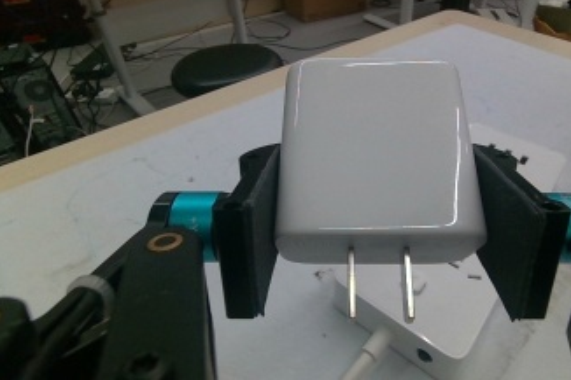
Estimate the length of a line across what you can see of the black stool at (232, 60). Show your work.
Real size ≈ 28.2 cm
Edges: (173, 81), (267, 49)
Size in pixels = √((267 − 173)² + (81 − 49)²) = 99 px
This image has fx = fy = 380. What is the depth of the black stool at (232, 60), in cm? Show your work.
Distance = focal length × real size ÷ size in pixels = 380 × 28.2 ÷ 99 = 108.2 cm
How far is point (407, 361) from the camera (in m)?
0.22
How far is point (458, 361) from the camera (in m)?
0.19
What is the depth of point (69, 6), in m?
2.11
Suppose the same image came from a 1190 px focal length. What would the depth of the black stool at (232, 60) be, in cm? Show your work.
Distance = focal length × real size ÷ size in pixels = 1190 × 28.2 ÷ 99 = 339.0 cm
